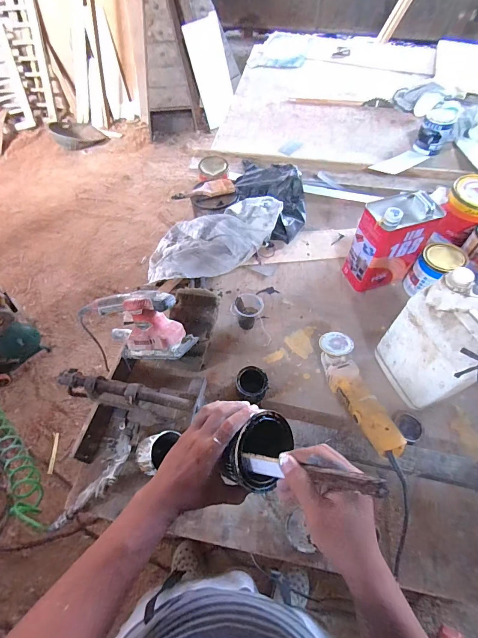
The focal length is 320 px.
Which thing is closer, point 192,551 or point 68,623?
point 68,623

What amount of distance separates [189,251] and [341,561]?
79.9cm

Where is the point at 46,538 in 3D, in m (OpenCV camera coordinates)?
(-0.754, 0.862, 1.247)

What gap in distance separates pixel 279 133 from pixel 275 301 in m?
0.88

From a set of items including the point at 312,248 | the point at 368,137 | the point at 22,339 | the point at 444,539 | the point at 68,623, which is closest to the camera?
the point at 68,623

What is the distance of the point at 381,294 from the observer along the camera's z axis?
90.2 cm

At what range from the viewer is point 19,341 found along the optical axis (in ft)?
4.86

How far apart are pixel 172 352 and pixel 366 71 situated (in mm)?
1748

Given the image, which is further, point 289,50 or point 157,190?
point 157,190

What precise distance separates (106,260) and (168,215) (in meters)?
0.52

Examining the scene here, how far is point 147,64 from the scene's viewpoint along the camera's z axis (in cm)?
227.8

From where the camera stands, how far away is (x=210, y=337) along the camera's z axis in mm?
804

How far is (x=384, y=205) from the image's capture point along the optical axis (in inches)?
29.92

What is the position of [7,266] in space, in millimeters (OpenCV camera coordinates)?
(-1451, -332, 1995)

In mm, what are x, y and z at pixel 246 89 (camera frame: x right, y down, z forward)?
(39, -1129, 1566)

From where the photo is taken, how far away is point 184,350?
2.385 ft

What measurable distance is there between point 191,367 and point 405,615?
0.58 m

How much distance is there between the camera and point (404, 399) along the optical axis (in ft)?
2.39

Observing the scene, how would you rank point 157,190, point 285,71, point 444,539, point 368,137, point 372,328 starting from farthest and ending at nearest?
point 157,190
point 285,71
point 368,137
point 372,328
point 444,539

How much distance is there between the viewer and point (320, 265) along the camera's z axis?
0.98 metres

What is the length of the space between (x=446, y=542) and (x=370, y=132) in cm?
139.2

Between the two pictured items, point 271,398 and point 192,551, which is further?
point 192,551

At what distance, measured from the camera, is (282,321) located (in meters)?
0.88
